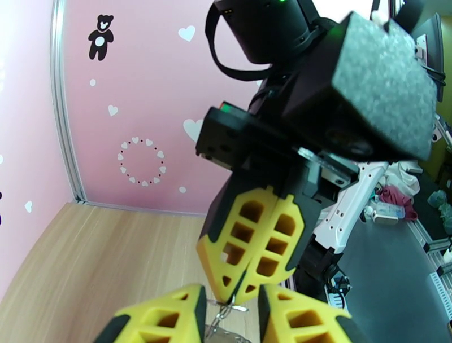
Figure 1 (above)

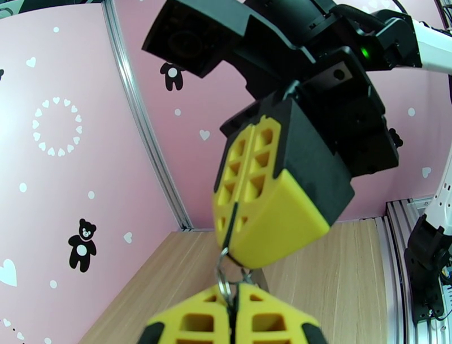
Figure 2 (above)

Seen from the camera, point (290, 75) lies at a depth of 12.6 centimetres.
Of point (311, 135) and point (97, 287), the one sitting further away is point (97, 287).
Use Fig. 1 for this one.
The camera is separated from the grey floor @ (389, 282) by 46.1 centimetres.
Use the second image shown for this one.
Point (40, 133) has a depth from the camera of 46.3 centimetres.
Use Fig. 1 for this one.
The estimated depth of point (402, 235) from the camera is 61.5 centimetres.
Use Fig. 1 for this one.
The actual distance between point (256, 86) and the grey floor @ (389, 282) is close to 63.9 centimetres.
